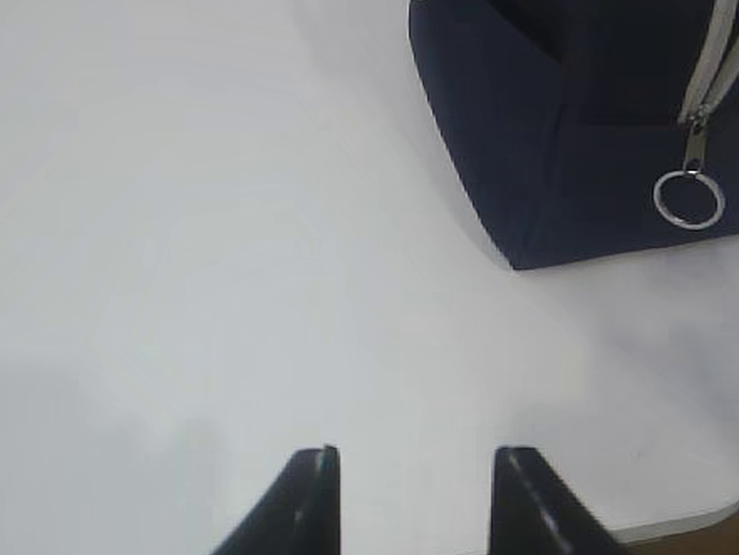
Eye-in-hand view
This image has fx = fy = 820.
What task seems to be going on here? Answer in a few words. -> Possibly opening or closing a zipper
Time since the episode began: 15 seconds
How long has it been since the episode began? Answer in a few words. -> 15 seconds
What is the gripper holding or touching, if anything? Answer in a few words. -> Nothing
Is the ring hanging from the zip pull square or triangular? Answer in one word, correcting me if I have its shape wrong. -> Round
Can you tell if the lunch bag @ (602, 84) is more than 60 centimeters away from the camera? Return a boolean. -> False
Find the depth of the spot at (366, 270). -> 43.1 centimeters.
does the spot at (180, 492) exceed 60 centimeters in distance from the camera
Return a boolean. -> False
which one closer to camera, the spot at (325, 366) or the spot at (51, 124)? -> The spot at (325, 366).
